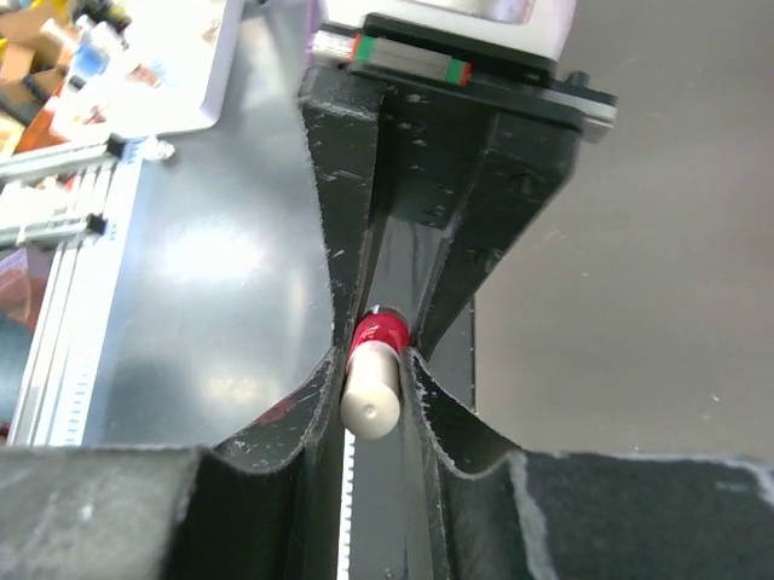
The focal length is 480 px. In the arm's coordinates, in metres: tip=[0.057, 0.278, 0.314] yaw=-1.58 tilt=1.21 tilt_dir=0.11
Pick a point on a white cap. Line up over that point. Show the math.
White cap: at (371, 387)
Going straight down, the gripper lands at: (375, 358)
Gap right in the image ~ 0.010 m
Gap up in the image ~ -0.014 m
Image right, in the arm's axes = (cos(yaw), sin(yaw)) = (cos(-1.58), sin(-1.58)) = (-0.009, -1.000)
Image up, in the arm's axes = (-sin(yaw), cos(yaw)) = (1.000, -0.009)
Move = gap right * image right + gap up * image up = 0.010 * (-0.009, -1.000) + (-0.014) * (1.000, -0.009) = (-0.014, -0.010) m
Target = tip + move = (0.057, 0.278) + (-0.014, -0.010) = (0.043, 0.268) m
Length of the move = sqrt((-0.014)**2 + (-0.010)**2) = 0.017 m
Lined up to begin with (within 0.02 m)? 0.017 < 0.02, so yes
